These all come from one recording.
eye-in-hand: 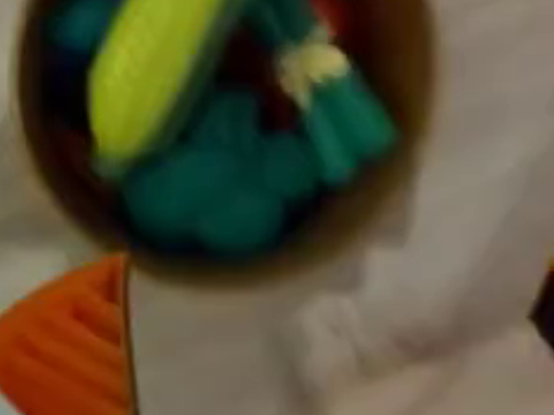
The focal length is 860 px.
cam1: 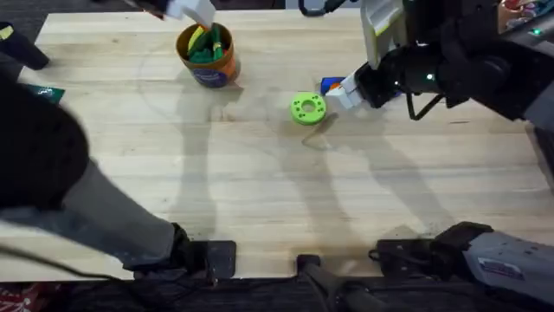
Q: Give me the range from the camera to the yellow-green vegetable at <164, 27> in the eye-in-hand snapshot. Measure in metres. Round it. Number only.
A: 0.28
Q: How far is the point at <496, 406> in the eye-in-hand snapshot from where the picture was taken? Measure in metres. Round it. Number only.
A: 0.42
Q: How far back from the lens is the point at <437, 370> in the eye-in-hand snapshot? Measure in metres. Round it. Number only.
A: 0.42
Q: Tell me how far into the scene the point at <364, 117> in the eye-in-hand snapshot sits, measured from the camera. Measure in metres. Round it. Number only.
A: 0.31
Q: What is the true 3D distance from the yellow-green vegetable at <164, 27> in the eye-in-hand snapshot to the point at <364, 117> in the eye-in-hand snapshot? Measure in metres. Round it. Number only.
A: 0.08
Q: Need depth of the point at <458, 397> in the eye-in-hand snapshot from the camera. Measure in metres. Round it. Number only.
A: 0.42
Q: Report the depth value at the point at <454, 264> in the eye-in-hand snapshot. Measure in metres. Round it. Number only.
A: 0.41
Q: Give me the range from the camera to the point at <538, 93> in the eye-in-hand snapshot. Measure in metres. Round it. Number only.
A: 0.42
